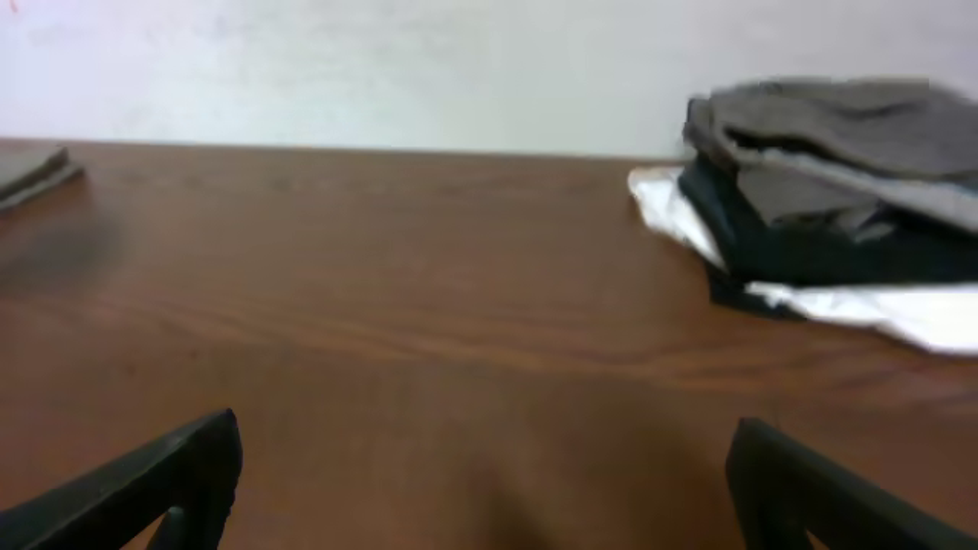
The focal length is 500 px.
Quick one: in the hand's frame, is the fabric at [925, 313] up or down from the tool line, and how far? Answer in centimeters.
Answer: Down: 7.7 cm
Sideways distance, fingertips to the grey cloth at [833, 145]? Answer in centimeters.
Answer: Right: 22.7 cm
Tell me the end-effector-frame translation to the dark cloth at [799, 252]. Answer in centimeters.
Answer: Right: 20.5 cm, down: 5.1 cm, forward: 22.8 cm
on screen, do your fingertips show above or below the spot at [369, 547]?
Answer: Above
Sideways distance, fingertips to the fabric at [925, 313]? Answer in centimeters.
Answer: Right: 26.9 cm
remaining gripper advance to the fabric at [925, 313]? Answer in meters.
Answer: Approx. 0.194 m
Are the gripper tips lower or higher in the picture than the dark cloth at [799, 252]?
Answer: Lower
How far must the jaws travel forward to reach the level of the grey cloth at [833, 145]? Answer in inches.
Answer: Approx. 10.1 in
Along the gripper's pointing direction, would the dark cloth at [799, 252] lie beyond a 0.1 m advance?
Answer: Yes
